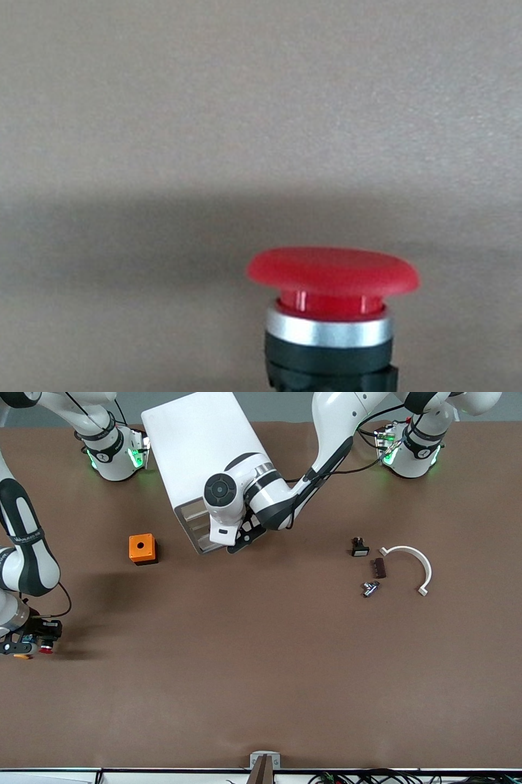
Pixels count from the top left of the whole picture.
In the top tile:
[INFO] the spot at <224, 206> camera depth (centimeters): 18.5
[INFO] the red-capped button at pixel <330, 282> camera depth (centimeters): 12.8
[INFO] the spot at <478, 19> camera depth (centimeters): 17.4
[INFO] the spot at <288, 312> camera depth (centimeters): 13.4
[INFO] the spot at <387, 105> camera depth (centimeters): 17.8
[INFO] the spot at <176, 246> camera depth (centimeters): 18.7
